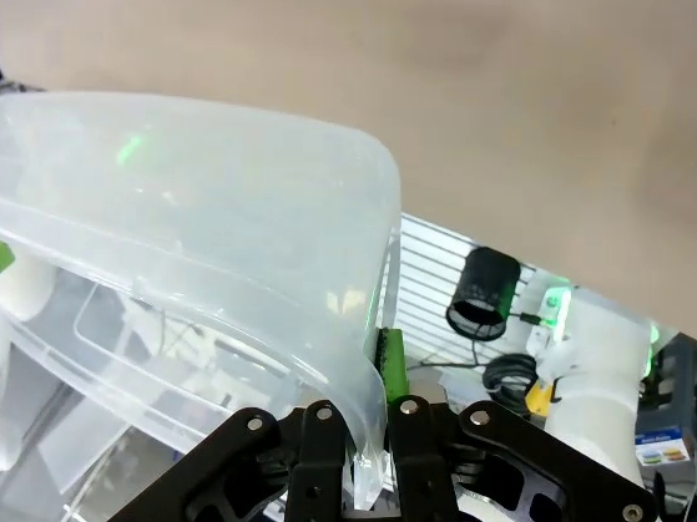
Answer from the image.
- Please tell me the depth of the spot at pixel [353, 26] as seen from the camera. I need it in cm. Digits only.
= 30.0
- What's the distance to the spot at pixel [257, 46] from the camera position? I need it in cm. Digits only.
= 34.6
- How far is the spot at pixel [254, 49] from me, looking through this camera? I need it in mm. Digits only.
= 349
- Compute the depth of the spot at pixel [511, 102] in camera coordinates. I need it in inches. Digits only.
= 11.5
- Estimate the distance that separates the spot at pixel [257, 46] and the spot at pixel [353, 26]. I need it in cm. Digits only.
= 9.3
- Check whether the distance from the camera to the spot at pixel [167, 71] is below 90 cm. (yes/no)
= yes
